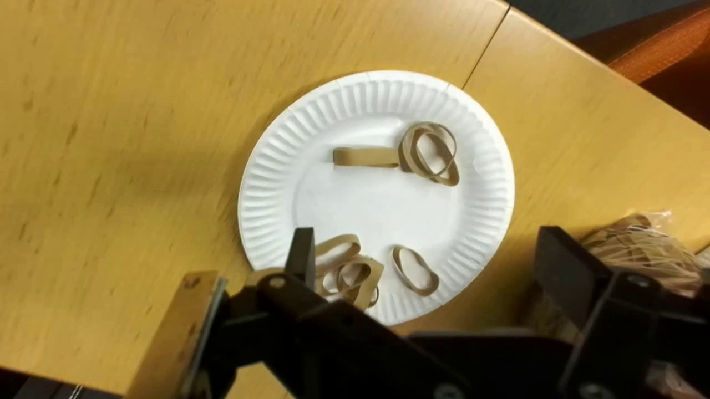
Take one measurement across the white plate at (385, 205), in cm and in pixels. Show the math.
Real size ≈ 22.0 cm
Opposite edges: (261, 138), (501, 239)
Size in the image = sqrt((501 - 261)^2 + (239 - 138)^2) = 260 px
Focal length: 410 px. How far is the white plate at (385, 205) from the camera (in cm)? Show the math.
Depth = focal length * real size / size in the image = 410 * 22.0 / 260 = 34.7 cm
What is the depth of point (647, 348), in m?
0.080
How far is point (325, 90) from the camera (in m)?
0.287
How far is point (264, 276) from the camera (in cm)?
11.9
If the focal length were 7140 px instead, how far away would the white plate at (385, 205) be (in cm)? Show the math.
Depth = focal length * real size / size in the image = 7140 * 22.0 / 260 = 604.2 cm
